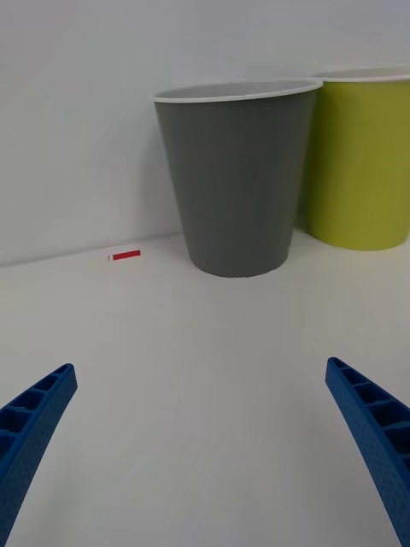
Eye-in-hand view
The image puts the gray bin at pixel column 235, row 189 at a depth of 15.4 inches.
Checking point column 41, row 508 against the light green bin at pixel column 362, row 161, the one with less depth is point column 41, row 508.
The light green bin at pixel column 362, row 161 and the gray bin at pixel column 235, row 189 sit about 7.1 inches from each other.
